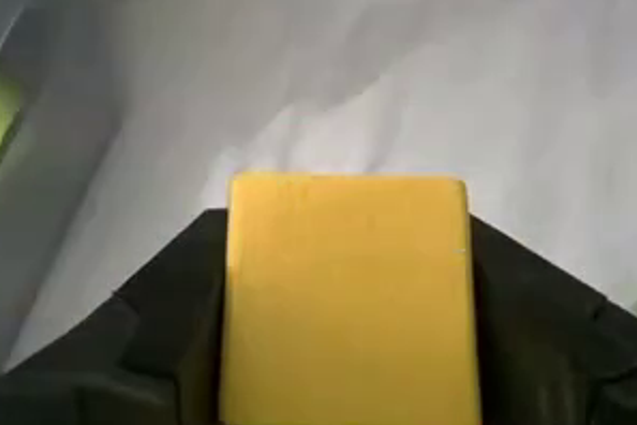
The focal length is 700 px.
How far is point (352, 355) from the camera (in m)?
0.079
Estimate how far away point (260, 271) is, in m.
0.084
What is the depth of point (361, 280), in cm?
8.2
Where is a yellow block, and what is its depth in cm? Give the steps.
Pixel: (350, 325)
Endpoints: (225, 303), (472, 307)
Size in pixels = sqrt((472 - 225)^2 + (307 - 303)^2) = 247 px
Real size: about 2.8 cm
Depth = focal length * real size / size in pixels = 700 * 2.8 / 247 = 7.9 cm
